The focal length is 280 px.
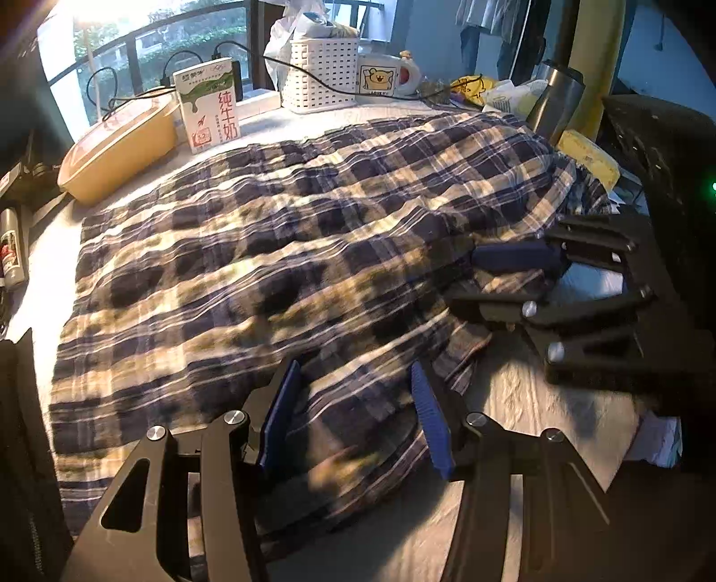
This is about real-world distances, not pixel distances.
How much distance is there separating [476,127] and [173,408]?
0.298 metres

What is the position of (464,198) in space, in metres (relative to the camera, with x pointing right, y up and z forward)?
(0.078, 0.070, 0.179)

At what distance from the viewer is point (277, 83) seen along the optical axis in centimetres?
31.0

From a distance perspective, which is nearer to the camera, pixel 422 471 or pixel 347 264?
pixel 422 471

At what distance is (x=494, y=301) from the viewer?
12.5 centimetres

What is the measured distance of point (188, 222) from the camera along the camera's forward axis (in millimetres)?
153

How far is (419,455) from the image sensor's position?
3.96 inches

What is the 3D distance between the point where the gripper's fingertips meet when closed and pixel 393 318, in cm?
3.1

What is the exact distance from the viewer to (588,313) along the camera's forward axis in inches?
3.39

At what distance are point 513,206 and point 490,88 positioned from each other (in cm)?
33.0

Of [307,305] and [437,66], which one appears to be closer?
[307,305]

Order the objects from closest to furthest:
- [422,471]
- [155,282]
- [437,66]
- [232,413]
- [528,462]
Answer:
[528,462]
[232,413]
[422,471]
[155,282]
[437,66]

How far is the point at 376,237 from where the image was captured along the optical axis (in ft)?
0.522

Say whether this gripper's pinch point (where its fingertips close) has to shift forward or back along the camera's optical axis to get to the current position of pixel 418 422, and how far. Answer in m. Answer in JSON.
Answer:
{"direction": "back", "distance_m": 0.021}

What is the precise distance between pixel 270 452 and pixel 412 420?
0.063 meters

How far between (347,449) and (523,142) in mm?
267

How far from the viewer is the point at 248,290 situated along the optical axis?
0.437 feet

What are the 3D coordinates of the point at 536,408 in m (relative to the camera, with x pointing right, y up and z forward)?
(0.103, -0.065, 0.124)

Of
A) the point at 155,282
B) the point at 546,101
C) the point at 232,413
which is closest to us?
the point at 232,413

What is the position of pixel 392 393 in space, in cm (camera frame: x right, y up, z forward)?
(1.5, -4.1, 11.2)

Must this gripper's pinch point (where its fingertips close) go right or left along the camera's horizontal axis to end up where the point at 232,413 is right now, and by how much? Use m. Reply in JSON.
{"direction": "left", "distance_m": 0.042}

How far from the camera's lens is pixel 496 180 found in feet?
0.615

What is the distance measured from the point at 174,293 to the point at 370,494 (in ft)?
0.465

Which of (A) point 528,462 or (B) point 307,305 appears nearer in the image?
(A) point 528,462

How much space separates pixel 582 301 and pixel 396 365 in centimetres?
9.2

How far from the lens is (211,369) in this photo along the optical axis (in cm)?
11.0

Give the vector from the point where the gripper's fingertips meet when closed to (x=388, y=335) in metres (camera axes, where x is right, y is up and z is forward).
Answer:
(0.016, 0.016, 0.004)
